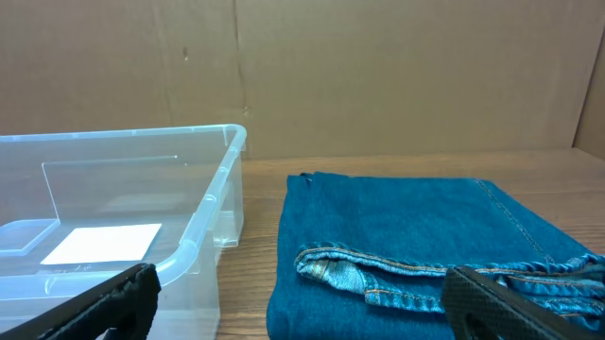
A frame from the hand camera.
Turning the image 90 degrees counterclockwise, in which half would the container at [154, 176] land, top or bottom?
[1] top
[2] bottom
2
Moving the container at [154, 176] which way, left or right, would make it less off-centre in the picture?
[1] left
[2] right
2
